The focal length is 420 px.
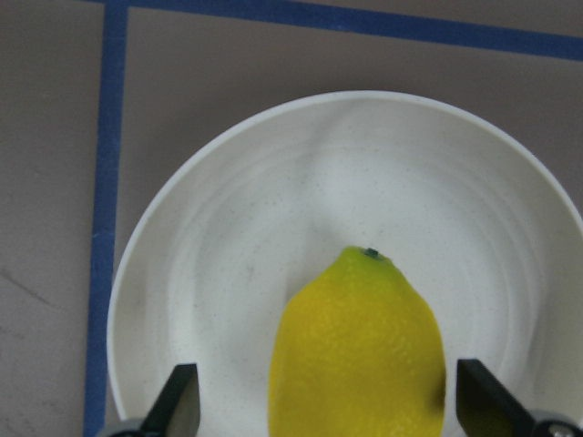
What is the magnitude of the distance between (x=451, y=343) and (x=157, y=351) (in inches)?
5.15

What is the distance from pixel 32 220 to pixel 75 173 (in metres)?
0.029

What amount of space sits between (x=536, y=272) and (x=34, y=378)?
0.229 metres

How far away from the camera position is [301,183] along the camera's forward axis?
0.181 meters

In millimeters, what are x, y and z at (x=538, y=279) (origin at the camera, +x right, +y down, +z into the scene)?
(106, 26, 183)

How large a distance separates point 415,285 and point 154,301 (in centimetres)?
11.4

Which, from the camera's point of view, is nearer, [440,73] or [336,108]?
[336,108]

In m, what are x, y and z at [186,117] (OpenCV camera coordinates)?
(-0.046, -0.043, 0.182)

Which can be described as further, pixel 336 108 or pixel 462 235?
pixel 462 235

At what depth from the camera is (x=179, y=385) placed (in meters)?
0.129

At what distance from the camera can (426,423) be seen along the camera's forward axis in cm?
13.7

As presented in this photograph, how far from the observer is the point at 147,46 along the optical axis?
178mm

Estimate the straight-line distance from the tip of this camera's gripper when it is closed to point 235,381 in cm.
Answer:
5.1

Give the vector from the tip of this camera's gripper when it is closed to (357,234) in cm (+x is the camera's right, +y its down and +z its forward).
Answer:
(1.6, -5.1, 2.6)

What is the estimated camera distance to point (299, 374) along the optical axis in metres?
0.139

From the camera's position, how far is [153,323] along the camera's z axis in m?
0.179

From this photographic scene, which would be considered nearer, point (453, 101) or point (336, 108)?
point (336, 108)

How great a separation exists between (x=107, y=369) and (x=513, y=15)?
0.779 feet

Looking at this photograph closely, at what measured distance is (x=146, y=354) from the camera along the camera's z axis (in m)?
0.177

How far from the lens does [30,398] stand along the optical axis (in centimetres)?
19.4

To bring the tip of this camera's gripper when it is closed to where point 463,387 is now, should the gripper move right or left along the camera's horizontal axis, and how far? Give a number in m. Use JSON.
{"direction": "right", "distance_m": 0.044}

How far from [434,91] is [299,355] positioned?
0.406 feet

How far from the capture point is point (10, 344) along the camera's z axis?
0.191m

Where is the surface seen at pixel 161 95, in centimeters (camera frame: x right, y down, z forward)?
(-5.6, -5.3, 18.0)

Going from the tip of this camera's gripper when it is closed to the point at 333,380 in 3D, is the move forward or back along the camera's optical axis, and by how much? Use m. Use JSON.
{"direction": "back", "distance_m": 0.026}
